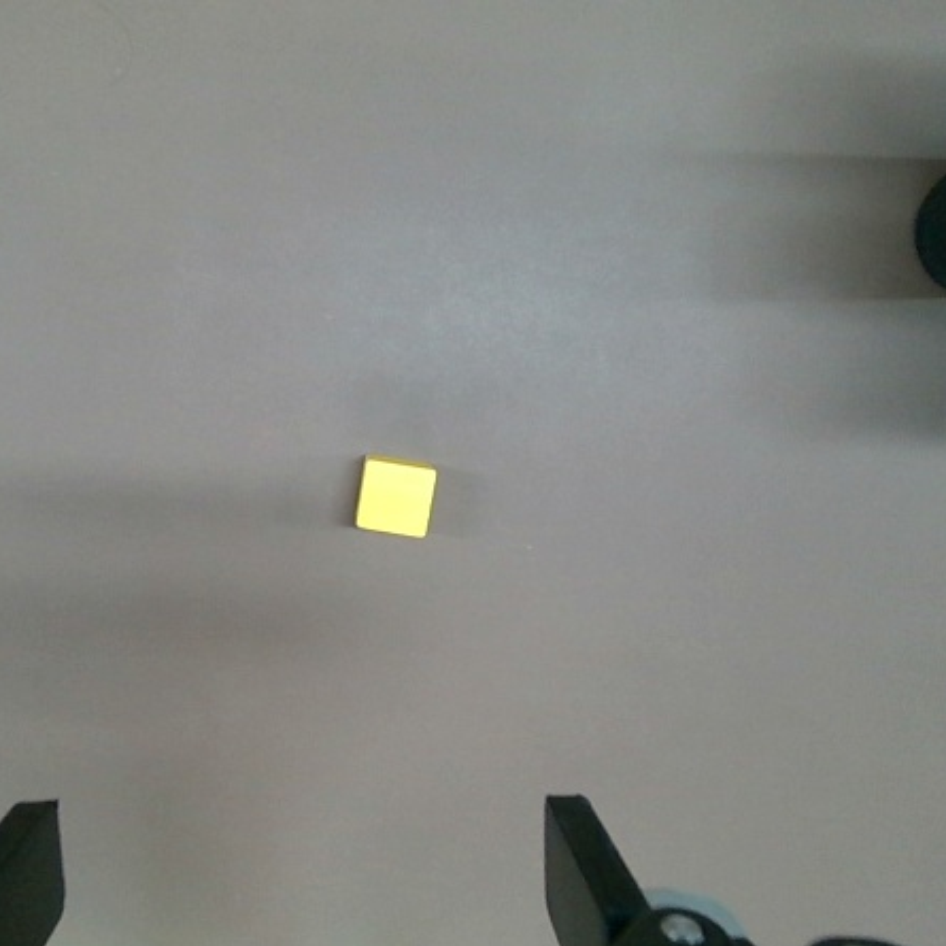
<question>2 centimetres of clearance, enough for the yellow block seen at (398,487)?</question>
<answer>no</answer>
